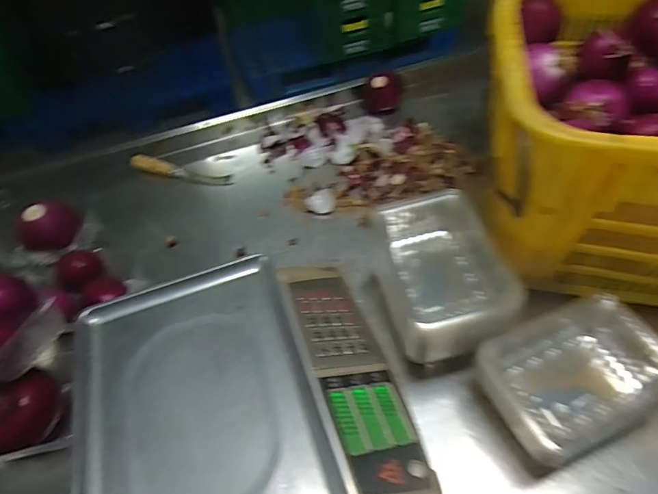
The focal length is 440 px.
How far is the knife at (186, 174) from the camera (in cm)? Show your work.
Edge pixels: (129, 160), (231, 183)
Physical span parallel to the image plane ≈ 19.8 cm
Span in the image = √((231 - 129)² + (183 - 160)²) = 105 px
Distance = focal length × physical span / span in the image = 440 × 19.8 / 105 = 83.0 cm
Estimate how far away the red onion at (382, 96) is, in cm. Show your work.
Edge pixels: (382, 72), (382, 114)
Physical span parallel to the image plane ≈ 8.8 cm
Span in the image = 114 - 72 = 42 px
Distance = focal length × physical span / span in the image = 440 × 8.8 / 42 = 92.2 cm
